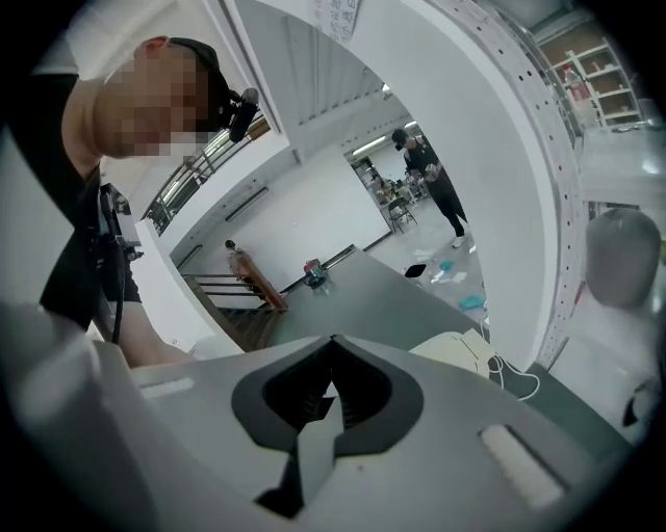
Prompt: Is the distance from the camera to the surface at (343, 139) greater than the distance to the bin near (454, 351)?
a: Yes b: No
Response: a: Yes

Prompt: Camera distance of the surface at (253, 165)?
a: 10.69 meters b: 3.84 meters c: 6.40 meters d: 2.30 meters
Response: d: 2.30 meters

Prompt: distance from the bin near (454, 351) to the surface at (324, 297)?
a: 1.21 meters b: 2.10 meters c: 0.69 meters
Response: b: 2.10 meters

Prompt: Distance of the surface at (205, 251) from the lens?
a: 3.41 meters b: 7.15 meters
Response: a: 3.41 meters

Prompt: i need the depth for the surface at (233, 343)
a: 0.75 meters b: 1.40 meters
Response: b: 1.40 meters

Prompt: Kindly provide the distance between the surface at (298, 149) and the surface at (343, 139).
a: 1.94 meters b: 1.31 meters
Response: a: 1.94 meters

